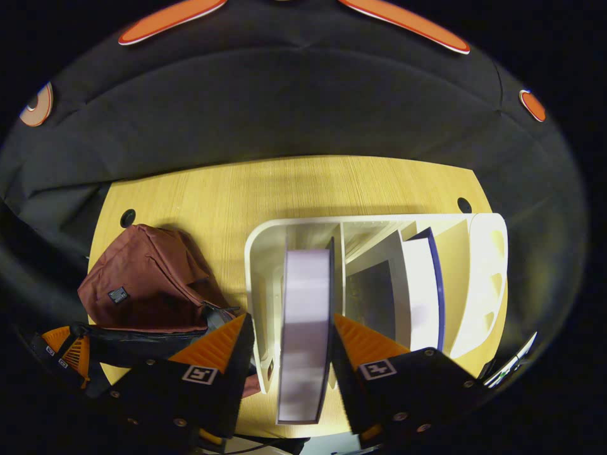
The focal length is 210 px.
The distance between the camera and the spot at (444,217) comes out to 20 cm.
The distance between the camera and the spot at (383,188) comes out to 43 cm.
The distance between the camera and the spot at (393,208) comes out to 41 cm.
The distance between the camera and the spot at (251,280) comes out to 18 cm.
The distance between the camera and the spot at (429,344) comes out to 10 cm.
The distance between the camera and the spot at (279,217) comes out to 39 cm.
